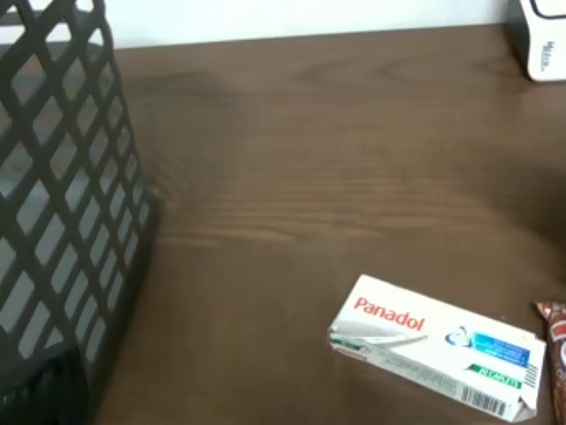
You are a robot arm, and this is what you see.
the Panadol box near <457, 352> left-right relation to gripper: right
forward TCP travel left to the Panadol box near <457, 352>: 180 millimetres
